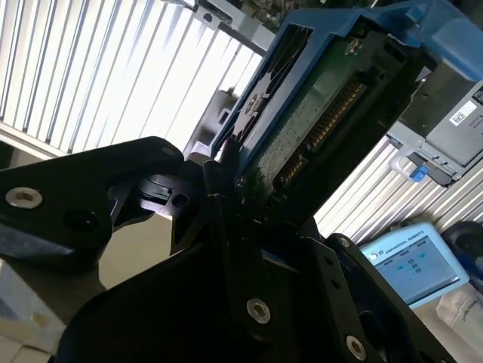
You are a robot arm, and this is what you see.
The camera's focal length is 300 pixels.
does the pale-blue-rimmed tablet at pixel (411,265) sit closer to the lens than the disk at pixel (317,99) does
no
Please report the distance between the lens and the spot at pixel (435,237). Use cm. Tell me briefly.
Seen from the camera, the spot at pixel (435,237) lies at a depth of 56.9 centimeters.
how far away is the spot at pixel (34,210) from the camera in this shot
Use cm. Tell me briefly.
From the viewpoint of this photo, the spot at pixel (34,210) is 6.5 centimeters away.
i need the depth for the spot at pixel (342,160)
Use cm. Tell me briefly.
The estimated depth of the spot at pixel (342,160) from the camera is 9.9 centimeters.
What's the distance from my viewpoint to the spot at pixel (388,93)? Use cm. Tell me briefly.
Measured from the camera, the spot at pixel (388,93) is 8.9 centimeters away.
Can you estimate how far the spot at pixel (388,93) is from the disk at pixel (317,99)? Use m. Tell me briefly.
Between the disk at pixel (317,99) and the spot at pixel (388,93), the distance is 0.023 meters.
